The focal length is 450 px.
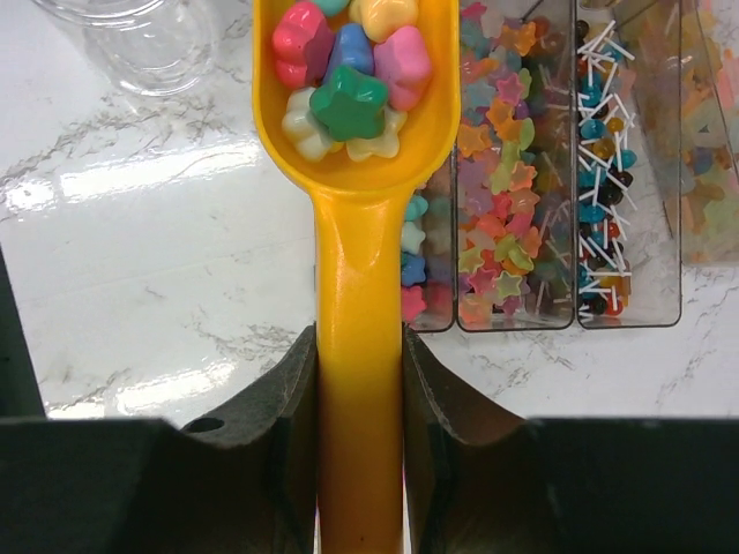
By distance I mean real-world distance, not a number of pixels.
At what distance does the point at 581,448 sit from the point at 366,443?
87mm

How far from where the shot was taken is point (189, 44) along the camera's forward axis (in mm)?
292

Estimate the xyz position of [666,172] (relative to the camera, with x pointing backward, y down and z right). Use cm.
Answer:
(-34.5, -8.2, 23.1)

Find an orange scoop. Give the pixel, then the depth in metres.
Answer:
[357,173], 0.119 metres

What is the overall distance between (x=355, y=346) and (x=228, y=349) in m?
0.206

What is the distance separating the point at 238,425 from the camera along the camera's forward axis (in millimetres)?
74

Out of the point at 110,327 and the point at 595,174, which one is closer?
the point at 110,327

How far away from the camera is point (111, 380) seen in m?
0.284

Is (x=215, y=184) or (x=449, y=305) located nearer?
(x=449, y=305)

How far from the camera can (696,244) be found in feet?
1.166

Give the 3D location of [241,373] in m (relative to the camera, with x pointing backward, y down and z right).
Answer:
(-0.299, 0.063, -0.083)

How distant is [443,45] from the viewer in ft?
0.404

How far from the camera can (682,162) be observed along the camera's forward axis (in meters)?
0.343

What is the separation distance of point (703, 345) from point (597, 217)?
0.152 metres

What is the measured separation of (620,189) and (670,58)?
0.109 m

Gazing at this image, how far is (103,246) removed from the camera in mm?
283

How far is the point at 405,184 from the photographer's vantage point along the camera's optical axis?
4.50 inches

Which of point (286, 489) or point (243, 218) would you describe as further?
point (243, 218)
